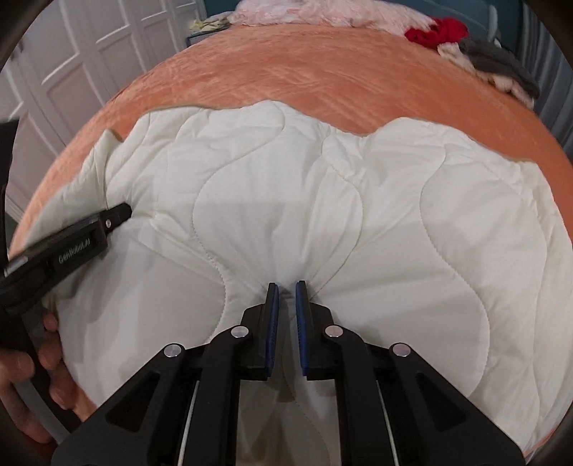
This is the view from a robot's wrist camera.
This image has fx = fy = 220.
Operator: What's the length of the vector from the spot at pixel (234, 392) to the spot at pixel (294, 141)? Use cm.
Robot: About 14.8 cm.
Operator: Between the spot at pixel (144, 288) and the spot at pixel (200, 163), which is at greater depth?
Robot: The spot at pixel (200, 163).
Operator: please estimate depth for the spot at pixel (234, 392)
Use cm.
Robot: About 5.1 cm.
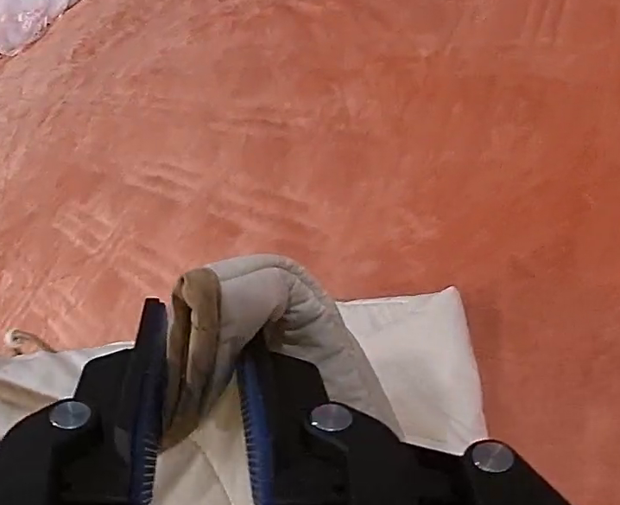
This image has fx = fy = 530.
Operator: What's the length of the vector from the spot at pixel (546, 289) to the spot at pixel (83, 409)? Use cm.
Robot: About 27.8 cm.
Operator: Between the spot at pixel (444, 470) and the spot at pixel (546, 289), which is at greater depth?
Robot: The spot at pixel (546, 289).
Operator: please estimate depth for the spot at pixel (382, 460)
Use cm.
Robot: About 7.6 cm.
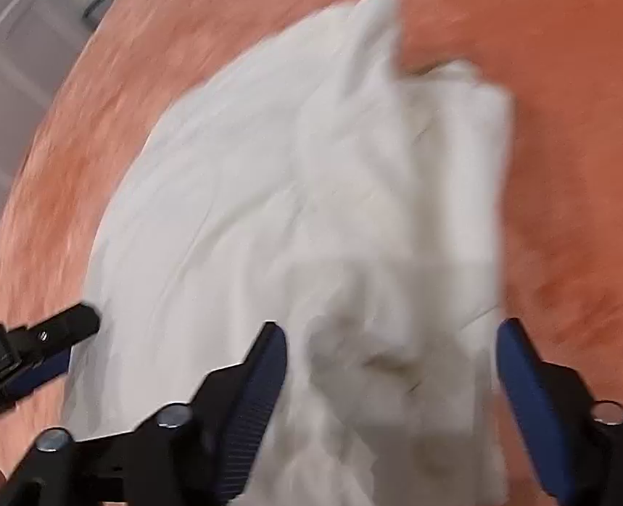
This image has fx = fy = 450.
Operator: What's the length of the vector from the spot at pixel (557, 321) to the spot at pixel (44, 315)? Use cm.
Robot: About 52.4 cm.
Operator: Between the spot at pixel (44, 315) and the spot at pixel (392, 151), which is at greater depth?
Robot: The spot at pixel (44, 315).
Operator: please estimate depth for the spot at pixel (11, 169)
Use cm.
Robot: About 135.6 cm.
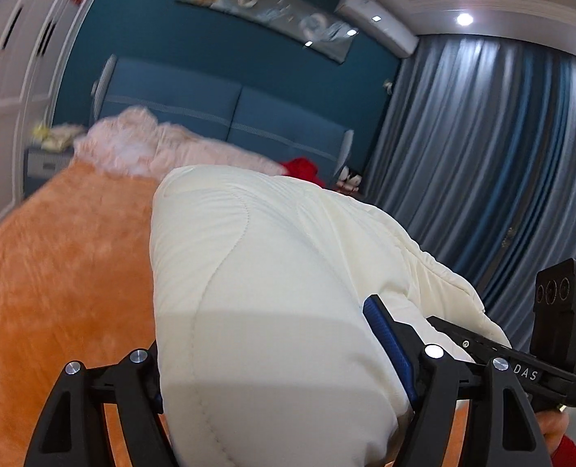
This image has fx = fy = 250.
Operator: What's the length of the vector from the spot at pixel (498, 210) to the spot at pixel (85, 320)? Use cm.
Robot: About 187.5 cm.
Operator: Between the spot at pixel (321, 46) and the spot at pixel (498, 210), which is at greater depth?
Robot: The spot at pixel (321, 46).
Operator: please estimate depth for the spot at pixel (372, 55)
Use cm.
Robot: About 181.1 cm.
